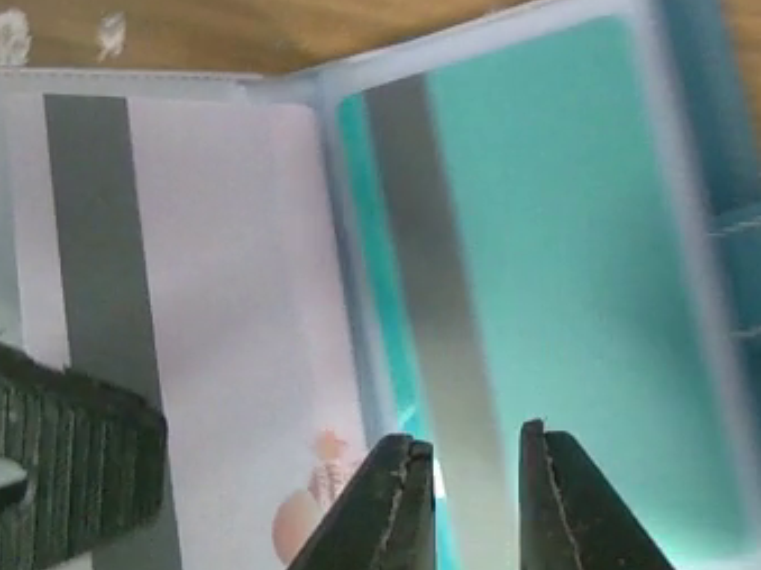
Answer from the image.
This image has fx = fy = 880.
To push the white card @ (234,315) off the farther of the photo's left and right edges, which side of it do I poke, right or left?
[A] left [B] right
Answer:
A
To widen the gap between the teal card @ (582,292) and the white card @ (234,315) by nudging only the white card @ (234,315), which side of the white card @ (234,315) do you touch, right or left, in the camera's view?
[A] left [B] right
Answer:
B
